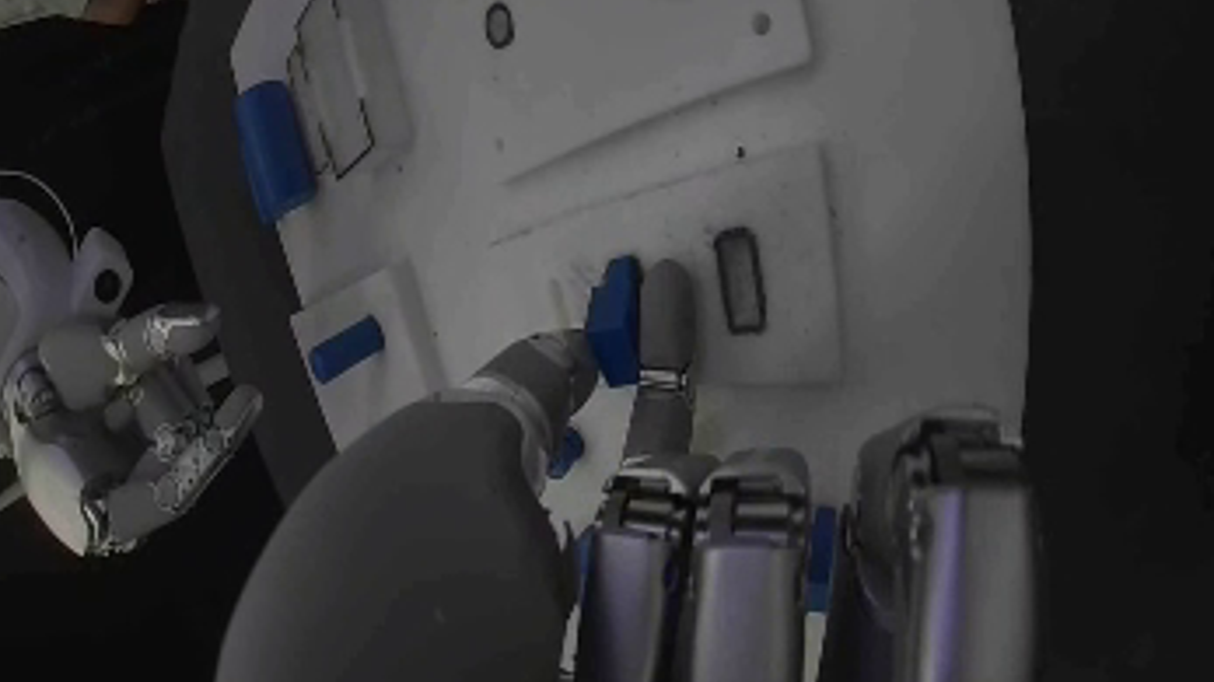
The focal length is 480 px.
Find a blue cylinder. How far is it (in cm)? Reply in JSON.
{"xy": [271, 134], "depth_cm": 20.3}
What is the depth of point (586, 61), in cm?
11.3
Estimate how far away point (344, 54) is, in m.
0.157
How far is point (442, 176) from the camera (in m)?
0.171
